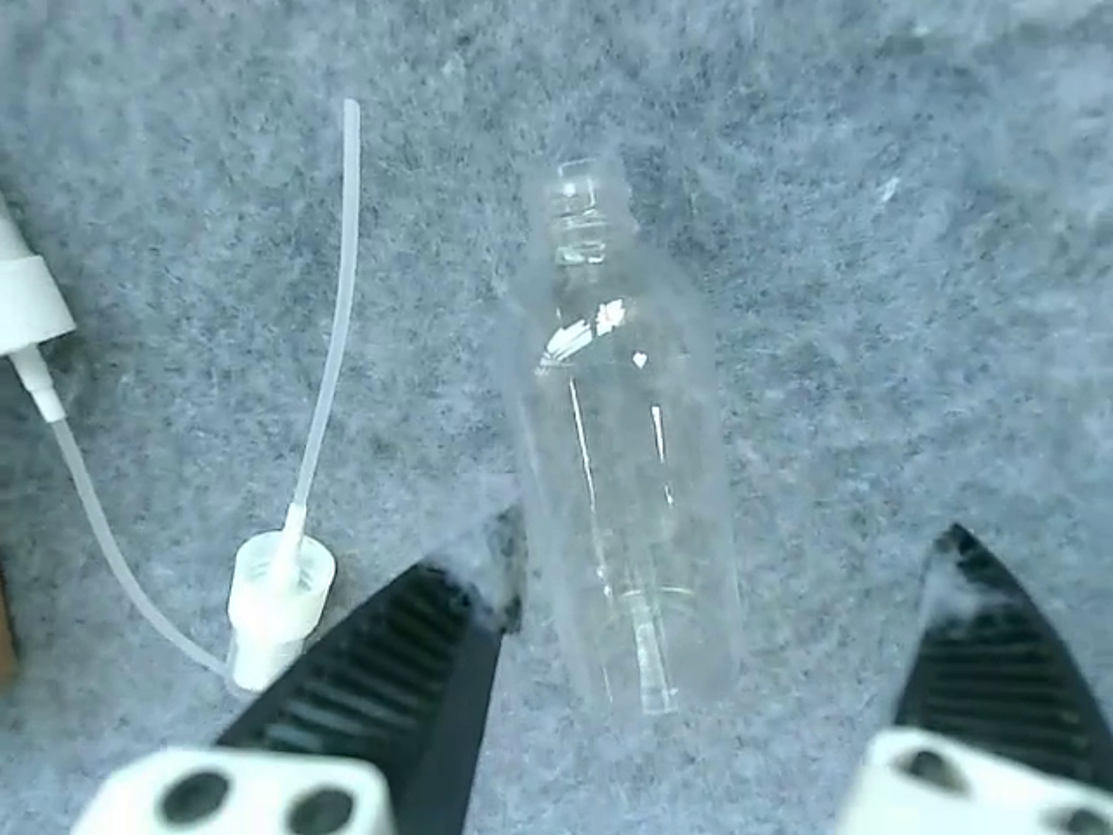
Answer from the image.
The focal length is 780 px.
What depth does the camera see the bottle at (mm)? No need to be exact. 185
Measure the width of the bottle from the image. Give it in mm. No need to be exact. 47
